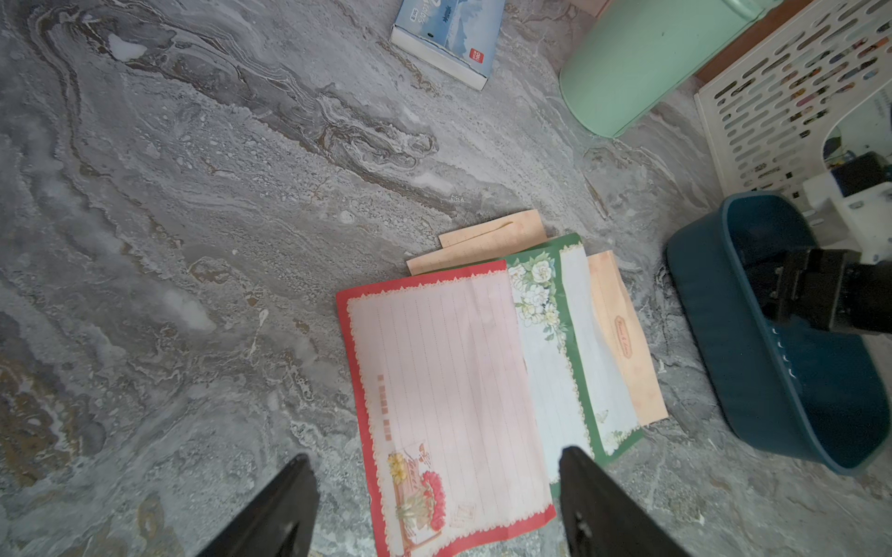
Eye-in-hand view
> Would the fingertips stop short of being level with the dark teal storage box @ (785, 412) if the gripper moved 2 inches the way it points?
Yep.
> Relative to the gripper, is the dark teal storage box @ (785, 412) on the right or the left in this photo?
Right.
